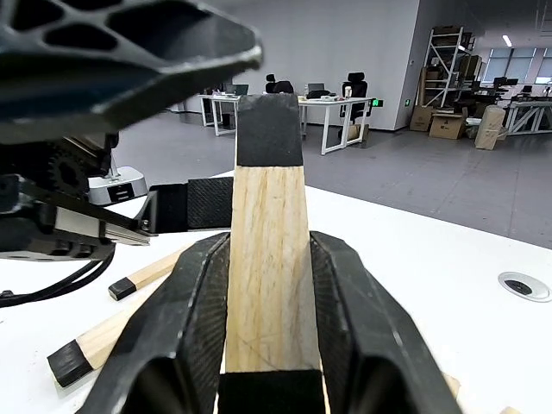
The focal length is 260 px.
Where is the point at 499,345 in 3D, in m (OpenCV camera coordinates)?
(0.231, 0.123, 0.265)

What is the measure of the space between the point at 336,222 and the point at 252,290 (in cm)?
43.3

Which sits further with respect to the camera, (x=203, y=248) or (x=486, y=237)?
(x=486, y=237)

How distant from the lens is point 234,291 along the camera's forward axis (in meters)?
0.087

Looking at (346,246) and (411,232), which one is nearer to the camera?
(346,246)

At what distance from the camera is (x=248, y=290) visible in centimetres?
8.7

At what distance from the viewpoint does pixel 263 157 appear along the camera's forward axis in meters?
0.106

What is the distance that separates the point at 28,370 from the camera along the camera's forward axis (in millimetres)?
245

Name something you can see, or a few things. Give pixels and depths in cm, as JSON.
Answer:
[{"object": "short wooden crossbar", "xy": [266, 251], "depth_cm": 9.1}]

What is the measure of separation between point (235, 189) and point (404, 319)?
6.9 centimetres

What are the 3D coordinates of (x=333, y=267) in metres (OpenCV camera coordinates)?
(0.017, 0.012, 0.072)

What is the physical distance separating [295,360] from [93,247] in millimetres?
111

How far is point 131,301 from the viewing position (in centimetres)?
32.9

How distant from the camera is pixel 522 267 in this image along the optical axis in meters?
0.366

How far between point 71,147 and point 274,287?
0.121 meters

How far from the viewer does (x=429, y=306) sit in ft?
1.031

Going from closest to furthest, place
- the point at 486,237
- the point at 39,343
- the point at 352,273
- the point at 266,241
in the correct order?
the point at 352,273 → the point at 266,241 → the point at 39,343 → the point at 486,237

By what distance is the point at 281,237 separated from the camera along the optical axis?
0.093 m
